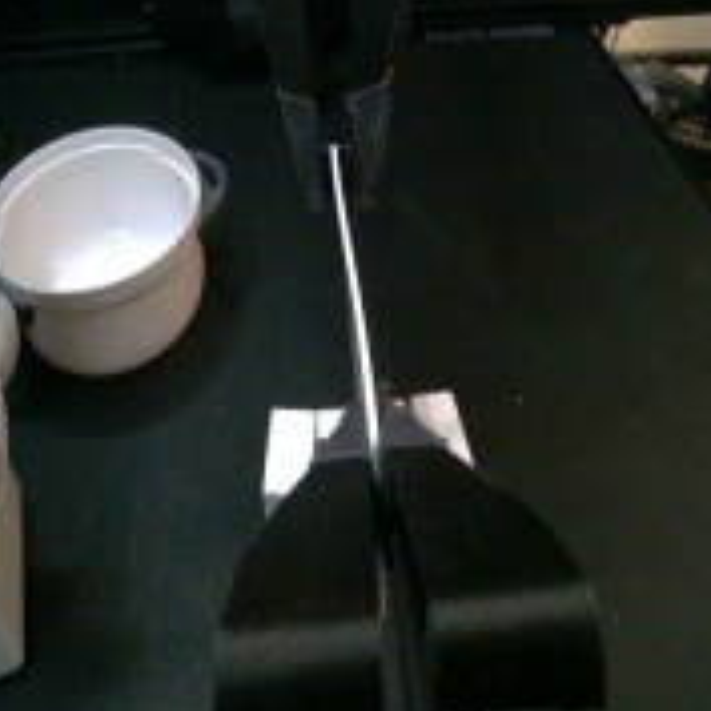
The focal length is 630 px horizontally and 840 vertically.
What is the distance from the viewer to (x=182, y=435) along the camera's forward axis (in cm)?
31.5

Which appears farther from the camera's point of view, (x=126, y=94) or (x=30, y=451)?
(x=126, y=94)

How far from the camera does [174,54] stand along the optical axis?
1.758 feet

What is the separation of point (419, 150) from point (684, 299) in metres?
0.19

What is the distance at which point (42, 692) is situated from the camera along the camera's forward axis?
24.6cm

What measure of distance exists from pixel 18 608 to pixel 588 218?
0.36 meters

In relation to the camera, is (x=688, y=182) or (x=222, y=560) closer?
(x=222, y=560)

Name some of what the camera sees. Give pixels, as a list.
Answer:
- blade (355, 267)

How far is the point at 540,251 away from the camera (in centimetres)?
39.4

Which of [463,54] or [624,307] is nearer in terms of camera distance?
[624,307]

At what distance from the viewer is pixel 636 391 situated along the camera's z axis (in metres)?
0.33

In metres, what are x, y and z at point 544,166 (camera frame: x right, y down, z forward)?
(0.135, -0.101, 0.446)

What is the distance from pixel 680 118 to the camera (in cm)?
74.5

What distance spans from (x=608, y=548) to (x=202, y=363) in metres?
0.21

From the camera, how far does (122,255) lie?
1.265 ft

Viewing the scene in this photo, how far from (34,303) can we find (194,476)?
97 mm

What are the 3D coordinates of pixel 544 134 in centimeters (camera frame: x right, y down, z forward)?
(14.2, -12.4, 46.8)

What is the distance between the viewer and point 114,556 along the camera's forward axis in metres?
0.28
